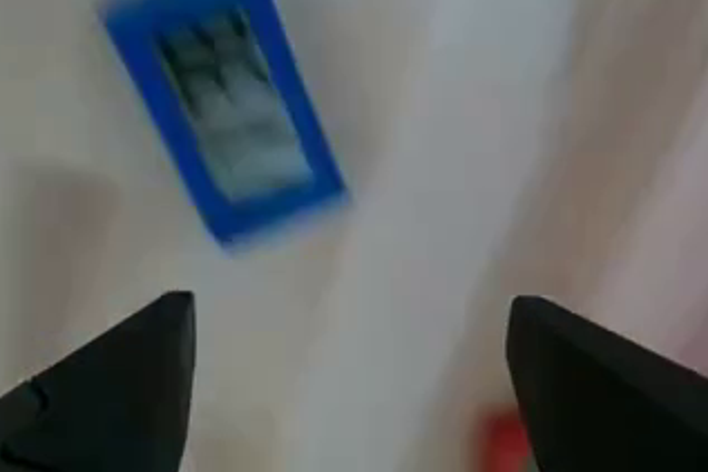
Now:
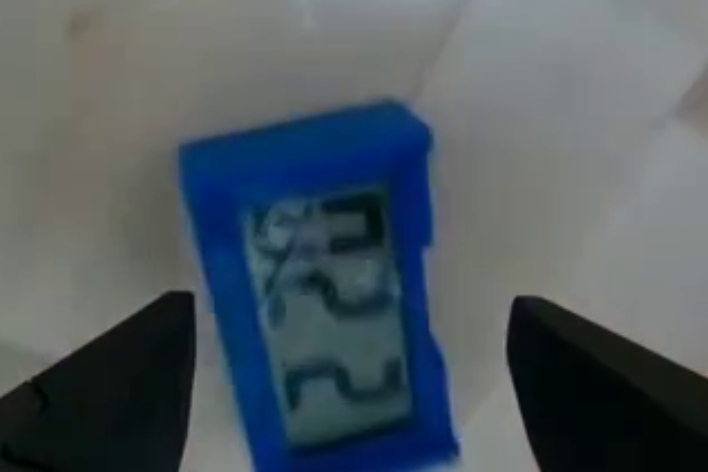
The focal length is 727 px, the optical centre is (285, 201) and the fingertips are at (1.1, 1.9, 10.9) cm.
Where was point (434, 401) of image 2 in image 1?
[326, 167]
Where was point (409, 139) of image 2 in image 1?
out of view
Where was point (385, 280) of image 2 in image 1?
[264, 78]
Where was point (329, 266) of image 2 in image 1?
[221, 70]
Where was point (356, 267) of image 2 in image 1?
[240, 68]
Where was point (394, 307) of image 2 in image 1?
[277, 98]
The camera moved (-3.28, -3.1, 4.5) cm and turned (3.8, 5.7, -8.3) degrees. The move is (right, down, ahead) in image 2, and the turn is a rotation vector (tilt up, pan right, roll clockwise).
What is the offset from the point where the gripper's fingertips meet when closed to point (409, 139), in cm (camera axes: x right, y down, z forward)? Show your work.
Match in image 1: out of view, so can't triangulate
Estimated depth ≈ 9.9 cm
Right of the camera = (x - centre x) * depth / focal length = (409 - 285) * 9.9 / 727 = 1.7 cm
Down from the camera = (y - centre y) * depth / focal length = (139 - 201) * 9.9 / 727 = -0.8 cm
From the fingertips = (right, down, depth) - fingertips = (1.7, -0.8, 9.9) - (1.1, 1.9, 10.9) = (0.6, -2.7, -1.0) cm
Would the fingertips close on that exact spot? no
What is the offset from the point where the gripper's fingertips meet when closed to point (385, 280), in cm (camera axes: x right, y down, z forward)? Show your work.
Match in image 1: (264, 78)
Lens distortion: small
Without the rotation = (264, 78) rotated by (-3.8, -5.7, 8.3) degrees = (206, 119)
Disparity in x = 206 - 385 = -179 px
Pixels from centre = 206 - 285 = -79 px
Depth = (focal length * move right - pixels from centre * move ahead) / disparity = (727 * (-3.28) - (-79) * 4.5) / (-179) = (-2384.56 - (-355.5)) / (-179) = -2029.06 / (-179) = 11.3 cm
Right of the camera = (x - centre x) * depth / focal length = (385 - 285) * 11.3 / 727 = 1.6 cm
Down from the camera = (y - centre y) * depth / focal length = (280 - 201) * 11.3 / 727 = 1.2 cm
From the fingertips = (right, down, depth) - fingertips = (1.6, 1.2, 11.3) - (1.1, 1.9, 10.9) = (0.5, -0.7, 0.4) cm
Would the fingertips close on that exact spot? maybe
